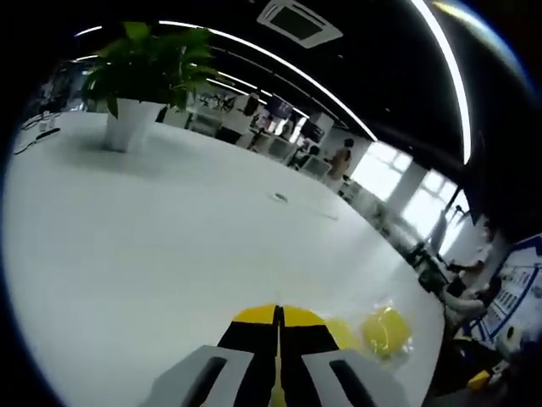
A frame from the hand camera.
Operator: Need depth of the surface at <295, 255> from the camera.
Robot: 11.8 inches
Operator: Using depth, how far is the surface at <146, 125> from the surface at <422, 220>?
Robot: 200.2 inches
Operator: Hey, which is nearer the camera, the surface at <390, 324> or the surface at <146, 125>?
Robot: The surface at <390, 324>
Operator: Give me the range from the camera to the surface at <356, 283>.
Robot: 12.5 inches
